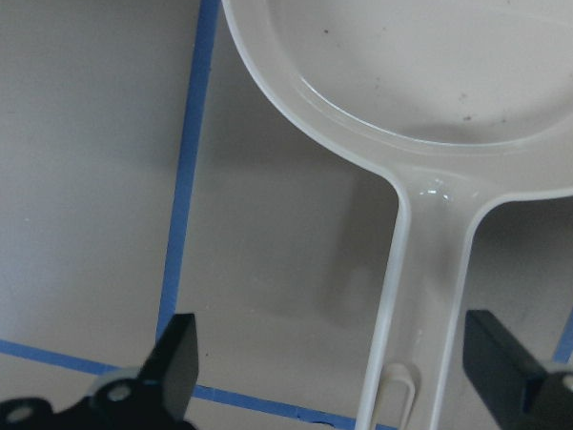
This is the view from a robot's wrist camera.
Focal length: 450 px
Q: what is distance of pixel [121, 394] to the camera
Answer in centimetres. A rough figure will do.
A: ~10 centimetres
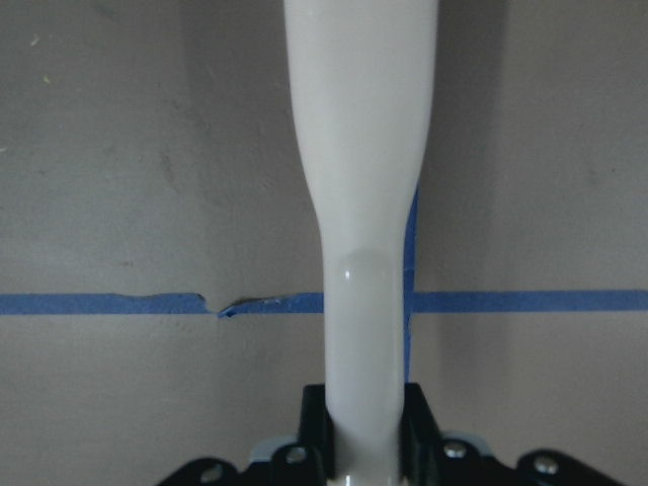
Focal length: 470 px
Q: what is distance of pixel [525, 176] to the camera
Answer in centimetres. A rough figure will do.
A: ~18 centimetres
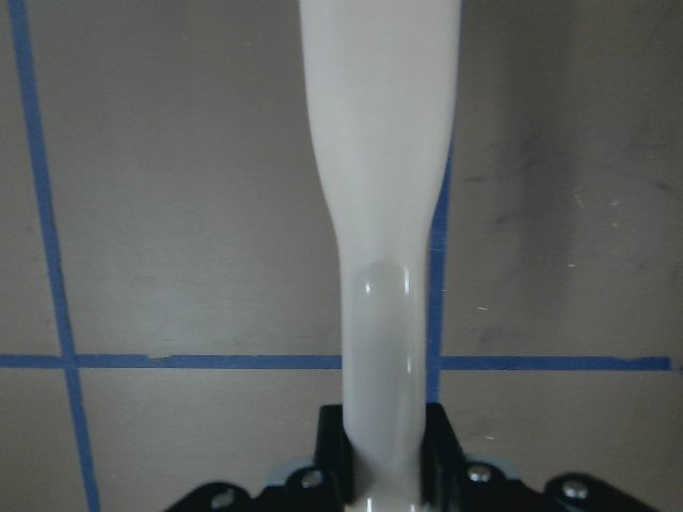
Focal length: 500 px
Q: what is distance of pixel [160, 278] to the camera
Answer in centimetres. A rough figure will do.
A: ~32 centimetres
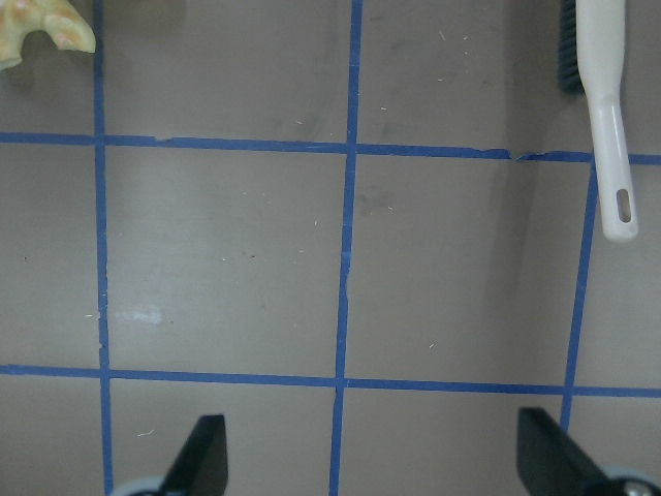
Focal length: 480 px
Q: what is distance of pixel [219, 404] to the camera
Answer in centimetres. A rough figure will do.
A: ~50 centimetres
